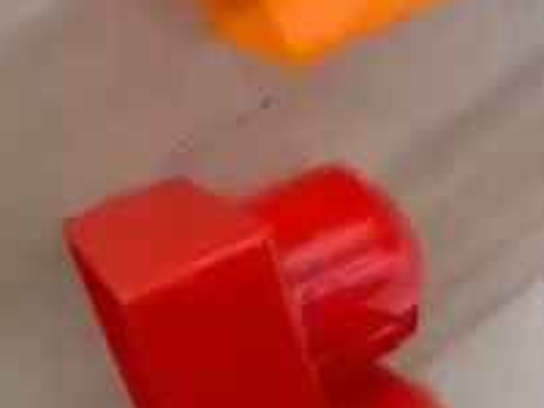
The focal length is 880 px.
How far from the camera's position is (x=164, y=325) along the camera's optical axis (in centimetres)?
9.5

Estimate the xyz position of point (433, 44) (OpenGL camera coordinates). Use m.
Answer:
(0.022, 0.022, -0.127)

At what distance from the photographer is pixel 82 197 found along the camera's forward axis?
11.8 centimetres

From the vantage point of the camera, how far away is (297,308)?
0.108 meters

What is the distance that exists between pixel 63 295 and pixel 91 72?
3.1cm

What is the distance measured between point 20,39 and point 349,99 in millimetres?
45

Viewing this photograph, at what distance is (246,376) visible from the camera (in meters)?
0.100

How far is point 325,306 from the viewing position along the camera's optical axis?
0.109m

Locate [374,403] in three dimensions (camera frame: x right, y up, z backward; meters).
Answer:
(0.014, -0.027, -0.117)

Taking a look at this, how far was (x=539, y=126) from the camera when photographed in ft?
0.444

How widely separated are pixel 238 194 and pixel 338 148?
16mm

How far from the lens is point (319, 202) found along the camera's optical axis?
113 millimetres

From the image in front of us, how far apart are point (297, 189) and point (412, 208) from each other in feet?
0.080

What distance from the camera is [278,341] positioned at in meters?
0.100

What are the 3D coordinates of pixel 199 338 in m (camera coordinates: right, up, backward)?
(-0.008, -0.015, -0.097)

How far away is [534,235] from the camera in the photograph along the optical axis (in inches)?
5.53
